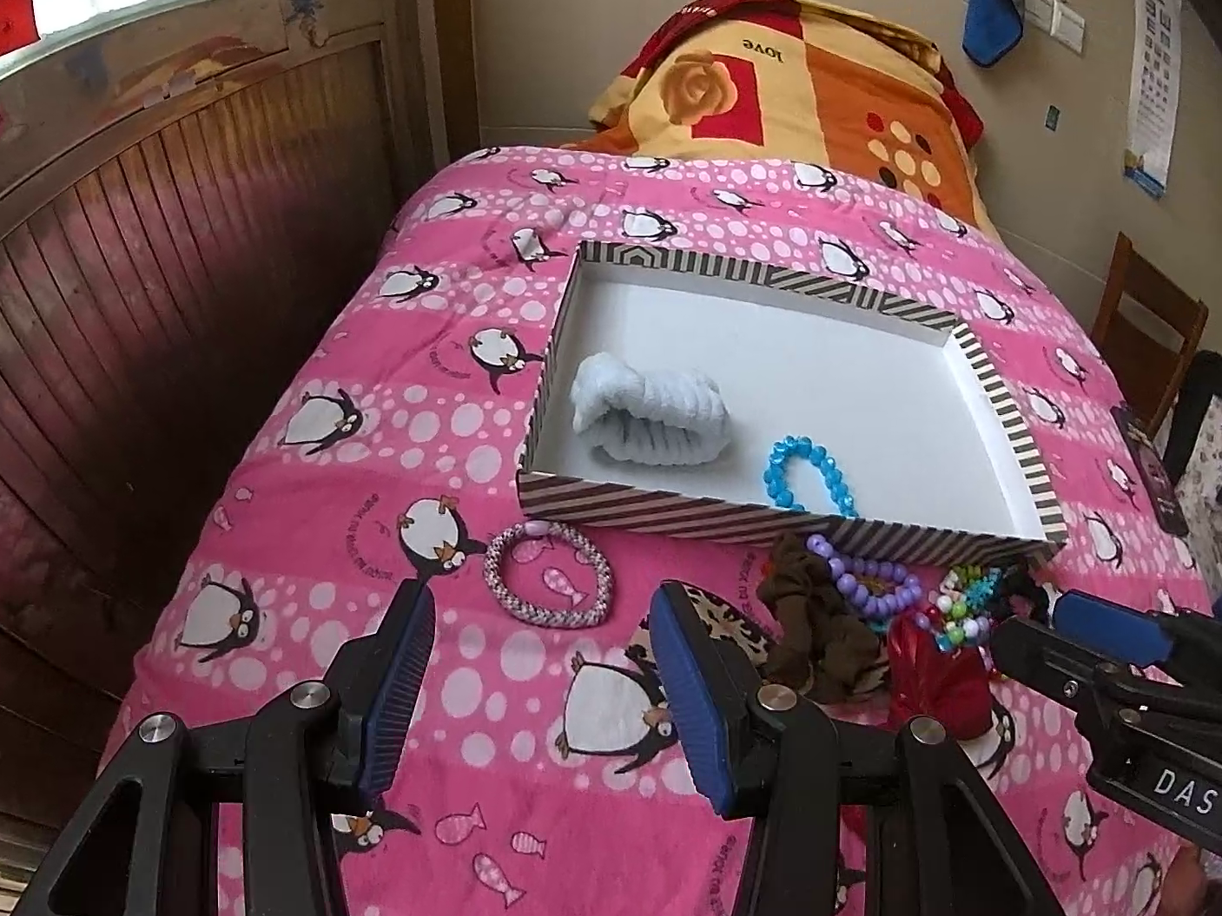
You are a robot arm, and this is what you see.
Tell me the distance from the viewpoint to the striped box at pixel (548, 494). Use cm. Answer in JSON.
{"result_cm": 24.1}

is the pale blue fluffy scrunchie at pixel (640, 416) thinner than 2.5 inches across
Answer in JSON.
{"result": true}

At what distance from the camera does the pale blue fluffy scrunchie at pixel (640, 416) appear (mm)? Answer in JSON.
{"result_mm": 253}

